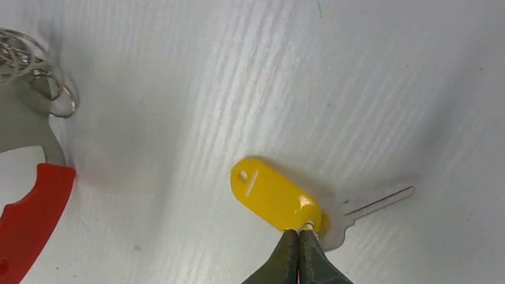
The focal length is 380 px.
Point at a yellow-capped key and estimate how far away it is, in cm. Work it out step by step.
Pixel: (266, 193)
Endpoints: (232, 168), (318, 229)
Size in the image = sqrt((318 - 232)^2 + (229 - 168)^2) = 105 px
True size: about 4.8 cm
Distance = focal length * true size / size in the image = 380 * 4.8 / 105 = 17.4 cm
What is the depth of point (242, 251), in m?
0.19
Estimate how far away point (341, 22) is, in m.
0.14
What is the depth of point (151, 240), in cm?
20.2
